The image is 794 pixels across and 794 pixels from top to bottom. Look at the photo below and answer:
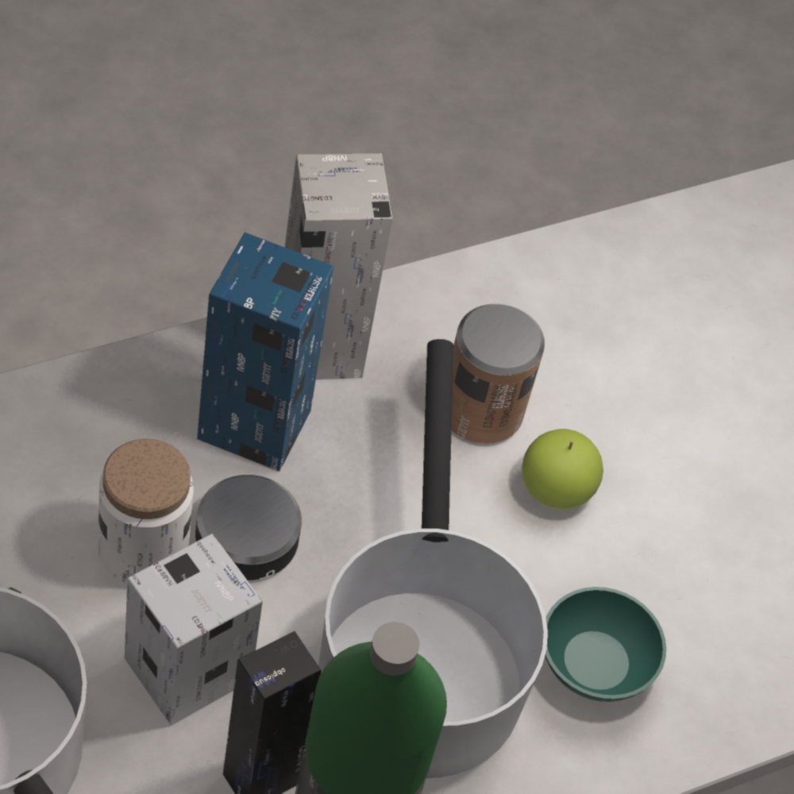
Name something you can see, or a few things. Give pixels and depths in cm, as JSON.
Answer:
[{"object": "box", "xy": [347, 240], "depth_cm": 166.4}, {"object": "can", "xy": [494, 371], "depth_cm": 171.0}]

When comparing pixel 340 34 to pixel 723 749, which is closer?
pixel 723 749

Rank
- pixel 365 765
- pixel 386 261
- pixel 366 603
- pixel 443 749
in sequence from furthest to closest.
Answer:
pixel 386 261 → pixel 366 603 → pixel 443 749 → pixel 365 765

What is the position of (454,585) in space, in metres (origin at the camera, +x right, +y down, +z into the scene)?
(0.046, 0.152, 1.682)

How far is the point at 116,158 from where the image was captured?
278.5 centimetres

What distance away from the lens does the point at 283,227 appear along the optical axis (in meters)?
2.752

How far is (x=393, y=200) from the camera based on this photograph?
2.803 m

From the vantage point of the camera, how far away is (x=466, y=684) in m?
1.656

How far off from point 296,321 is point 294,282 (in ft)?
0.125

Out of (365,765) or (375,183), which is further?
(375,183)

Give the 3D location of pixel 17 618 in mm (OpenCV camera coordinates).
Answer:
(-286, 168, 1575)

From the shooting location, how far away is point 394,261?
2.741 meters

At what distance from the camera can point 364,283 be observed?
1712 millimetres

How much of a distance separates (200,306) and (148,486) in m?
1.081

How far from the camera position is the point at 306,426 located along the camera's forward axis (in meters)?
1.786

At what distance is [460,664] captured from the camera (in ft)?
5.463

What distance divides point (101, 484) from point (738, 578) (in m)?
0.540

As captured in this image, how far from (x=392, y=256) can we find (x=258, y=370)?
110.8 centimetres
